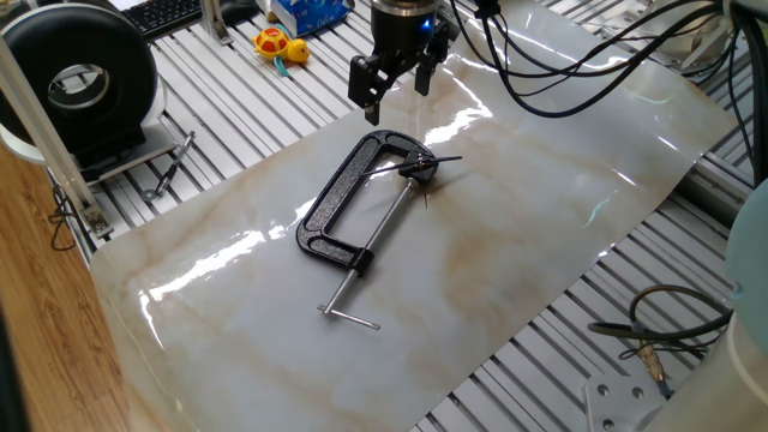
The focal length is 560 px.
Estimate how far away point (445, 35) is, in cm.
69.9
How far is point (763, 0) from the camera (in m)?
0.35
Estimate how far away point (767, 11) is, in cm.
34.9
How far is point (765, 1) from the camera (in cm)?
34.6
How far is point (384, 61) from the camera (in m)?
0.65
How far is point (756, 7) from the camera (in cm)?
35.6
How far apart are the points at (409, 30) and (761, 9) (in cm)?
34.4
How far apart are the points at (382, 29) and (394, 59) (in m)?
0.05
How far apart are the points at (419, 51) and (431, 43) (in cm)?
6.3
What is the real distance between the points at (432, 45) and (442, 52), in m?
0.02
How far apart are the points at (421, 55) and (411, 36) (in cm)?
6.1
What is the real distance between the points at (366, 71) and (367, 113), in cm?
7.5
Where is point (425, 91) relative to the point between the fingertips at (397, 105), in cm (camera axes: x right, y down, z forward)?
3.8, -2.0, 0.9
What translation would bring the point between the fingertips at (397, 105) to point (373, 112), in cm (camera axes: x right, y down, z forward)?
-3.1, 1.7, -3.9
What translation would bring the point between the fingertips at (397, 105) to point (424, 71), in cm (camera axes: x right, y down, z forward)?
3.5, -4.2, -1.0
